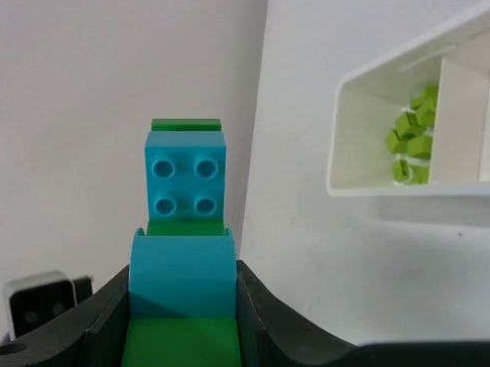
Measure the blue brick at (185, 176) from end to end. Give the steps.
Actual size ≈ 3.5 cm
Edge pixels: (185, 131), (185, 218)
Size in the image = 218 − 131 = 87 px
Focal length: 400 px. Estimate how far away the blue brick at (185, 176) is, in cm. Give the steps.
Depth = focal length × actual size / size in the image = 400 × 3.5 / 87 = 16.1 cm
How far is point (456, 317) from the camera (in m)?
0.265
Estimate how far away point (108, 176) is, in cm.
72.3
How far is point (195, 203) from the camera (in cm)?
15.0
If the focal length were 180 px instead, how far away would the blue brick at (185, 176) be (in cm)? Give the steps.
Depth = focal length × actual size / size in the image = 180 × 3.5 / 87 = 7.2 cm
